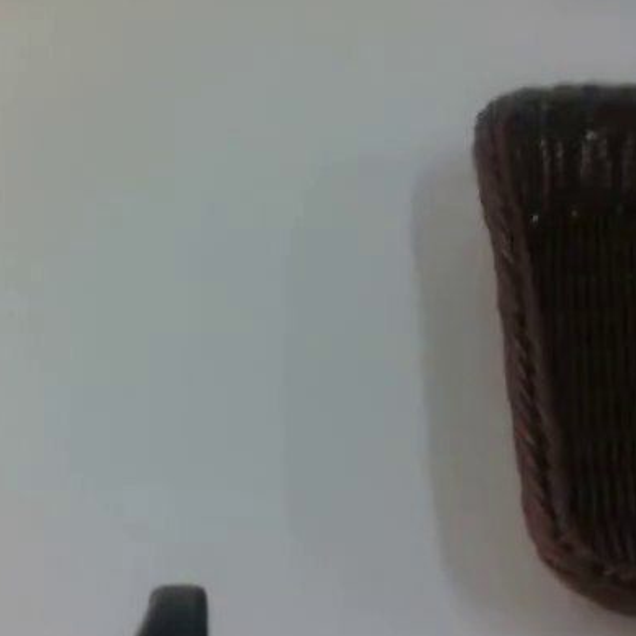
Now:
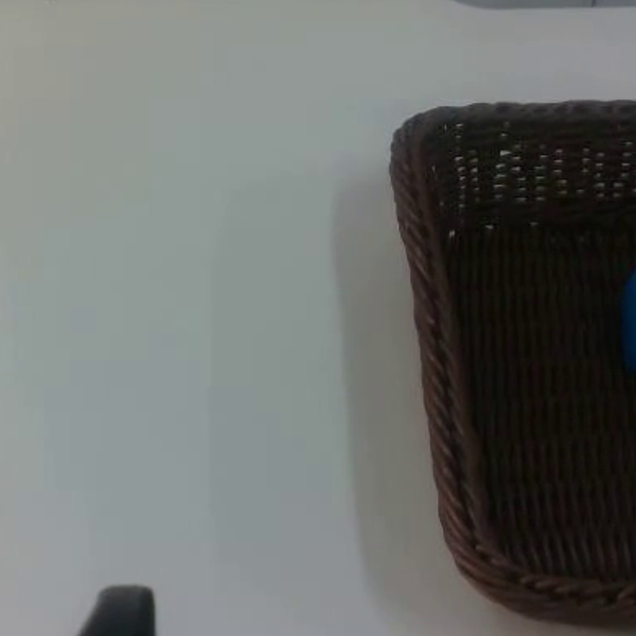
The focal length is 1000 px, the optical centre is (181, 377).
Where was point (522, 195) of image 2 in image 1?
[608, 180]
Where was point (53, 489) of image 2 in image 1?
[130, 472]
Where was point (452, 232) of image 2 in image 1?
[535, 217]
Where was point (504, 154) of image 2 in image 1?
[590, 137]
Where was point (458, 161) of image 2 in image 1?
[543, 143]
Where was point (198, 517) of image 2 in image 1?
[274, 502]
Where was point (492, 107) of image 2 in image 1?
[579, 87]
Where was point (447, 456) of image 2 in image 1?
[530, 445]
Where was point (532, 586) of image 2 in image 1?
[616, 578]
